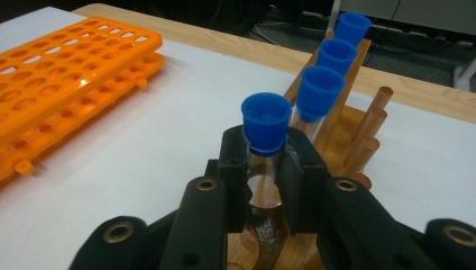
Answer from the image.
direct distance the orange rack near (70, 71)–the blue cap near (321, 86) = 25 cm
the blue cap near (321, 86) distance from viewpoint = 8 cm
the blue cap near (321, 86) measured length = 2 cm
